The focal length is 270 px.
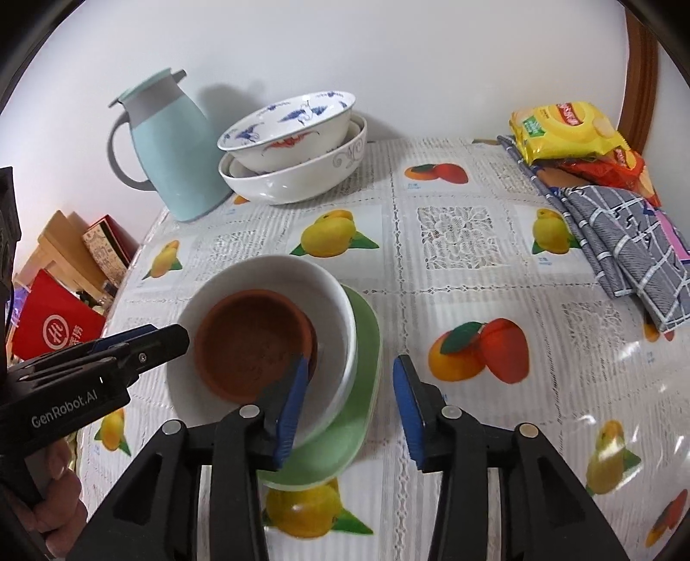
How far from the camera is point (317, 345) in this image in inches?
5.75

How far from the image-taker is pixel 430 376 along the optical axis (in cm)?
17.7

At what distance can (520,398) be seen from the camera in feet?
0.504

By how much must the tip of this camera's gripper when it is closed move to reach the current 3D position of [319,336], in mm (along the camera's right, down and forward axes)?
(-19, -13, 19)

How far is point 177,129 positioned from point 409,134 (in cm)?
35.6

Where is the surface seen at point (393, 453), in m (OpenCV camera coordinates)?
(0.029, 0.105, 0.152)

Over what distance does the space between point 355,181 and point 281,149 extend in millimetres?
112

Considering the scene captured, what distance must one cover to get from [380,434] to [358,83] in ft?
1.440

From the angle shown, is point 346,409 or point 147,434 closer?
point 346,409

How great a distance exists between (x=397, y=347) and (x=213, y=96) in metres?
0.463

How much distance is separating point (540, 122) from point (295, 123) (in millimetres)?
360

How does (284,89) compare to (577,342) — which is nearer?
(577,342)

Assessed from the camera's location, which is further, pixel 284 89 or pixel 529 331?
pixel 284 89

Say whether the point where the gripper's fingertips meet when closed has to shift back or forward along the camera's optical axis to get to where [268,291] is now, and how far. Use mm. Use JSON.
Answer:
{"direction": "forward", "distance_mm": 28}

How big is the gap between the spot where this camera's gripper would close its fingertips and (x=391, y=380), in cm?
6.4

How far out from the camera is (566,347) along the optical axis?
16.2 centimetres

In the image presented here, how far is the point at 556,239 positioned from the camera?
21.9 centimetres

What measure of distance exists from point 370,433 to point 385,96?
43.5 centimetres

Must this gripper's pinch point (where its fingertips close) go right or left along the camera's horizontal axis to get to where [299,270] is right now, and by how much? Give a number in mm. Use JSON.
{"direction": "left", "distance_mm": 32}

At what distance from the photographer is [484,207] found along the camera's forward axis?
258 mm

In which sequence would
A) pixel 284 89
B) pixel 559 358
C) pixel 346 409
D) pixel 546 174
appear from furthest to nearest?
1. pixel 284 89
2. pixel 546 174
3. pixel 559 358
4. pixel 346 409

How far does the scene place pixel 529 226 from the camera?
233mm

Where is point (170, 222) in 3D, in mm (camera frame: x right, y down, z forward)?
(-304, -121, 362)

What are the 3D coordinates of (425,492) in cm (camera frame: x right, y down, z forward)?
(4.9, 12.9, 13.3)

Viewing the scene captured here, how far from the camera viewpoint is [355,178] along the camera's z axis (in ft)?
1.057

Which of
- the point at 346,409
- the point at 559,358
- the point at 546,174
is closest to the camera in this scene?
the point at 346,409

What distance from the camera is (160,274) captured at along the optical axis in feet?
0.959
